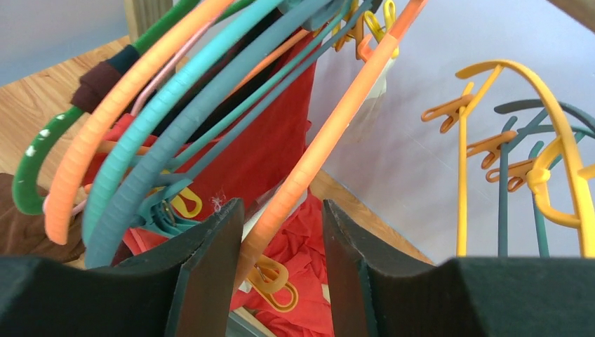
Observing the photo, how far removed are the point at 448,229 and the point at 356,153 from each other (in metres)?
0.244

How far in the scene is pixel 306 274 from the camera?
1.808 ft

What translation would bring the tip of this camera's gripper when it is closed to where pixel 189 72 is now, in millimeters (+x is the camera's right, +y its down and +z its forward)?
(-46, -66, 0)

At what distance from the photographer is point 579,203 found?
164mm

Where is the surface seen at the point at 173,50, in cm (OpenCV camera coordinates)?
(-6.0, -5.7, 14.9)

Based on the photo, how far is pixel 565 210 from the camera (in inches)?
17.97

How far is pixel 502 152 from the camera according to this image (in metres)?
0.293

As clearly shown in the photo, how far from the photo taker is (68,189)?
5.92 inches

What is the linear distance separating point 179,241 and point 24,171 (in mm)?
138

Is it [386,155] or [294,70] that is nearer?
[294,70]

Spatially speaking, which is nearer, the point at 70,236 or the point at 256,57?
the point at 256,57

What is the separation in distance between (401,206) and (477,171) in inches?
7.46

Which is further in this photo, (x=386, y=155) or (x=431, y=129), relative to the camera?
(x=386, y=155)

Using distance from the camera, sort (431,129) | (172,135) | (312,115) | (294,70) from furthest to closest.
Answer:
(312,115)
(431,129)
(294,70)
(172,135)

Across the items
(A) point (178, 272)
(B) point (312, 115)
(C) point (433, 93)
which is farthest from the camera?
(B) point (312, 115)

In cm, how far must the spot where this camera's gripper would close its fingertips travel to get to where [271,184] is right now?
40.8

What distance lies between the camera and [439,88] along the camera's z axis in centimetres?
45.4

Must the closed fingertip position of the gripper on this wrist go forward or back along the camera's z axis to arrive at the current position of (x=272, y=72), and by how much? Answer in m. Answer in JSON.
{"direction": "forward", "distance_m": 0.121}

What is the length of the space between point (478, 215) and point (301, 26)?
1.725ft

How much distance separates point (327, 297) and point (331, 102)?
14.53 inches

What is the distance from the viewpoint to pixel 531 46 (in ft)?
1.190

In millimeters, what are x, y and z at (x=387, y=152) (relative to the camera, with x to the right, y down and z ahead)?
(180, -28, 586)

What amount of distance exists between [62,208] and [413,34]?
1.485 ft

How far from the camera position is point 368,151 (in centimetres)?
61.4

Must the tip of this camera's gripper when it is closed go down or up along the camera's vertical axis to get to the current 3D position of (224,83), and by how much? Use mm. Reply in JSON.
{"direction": "up", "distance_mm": 60}

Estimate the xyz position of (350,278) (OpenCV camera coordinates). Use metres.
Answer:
(0.014, 0.028, 0.075)

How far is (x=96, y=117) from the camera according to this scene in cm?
14.2
